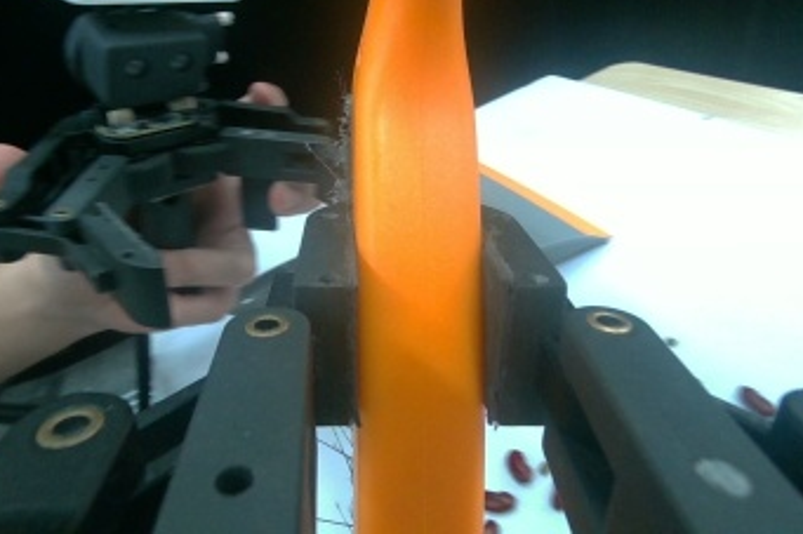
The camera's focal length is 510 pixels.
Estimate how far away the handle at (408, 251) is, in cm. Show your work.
Physical span ≈ 2.1 cm
Endpoints: (357, 252), (482, 251)
Span in pixels = √((482 − 357)² + (252 − 251)²) = 125 px
Distance from the camera = focal length × physical span ÷ span in pixels = 510 × 2.1 ÷ 125 = 8.6 cm
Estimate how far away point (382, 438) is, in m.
0.084
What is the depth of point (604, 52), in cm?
137.3
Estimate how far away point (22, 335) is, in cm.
27.9
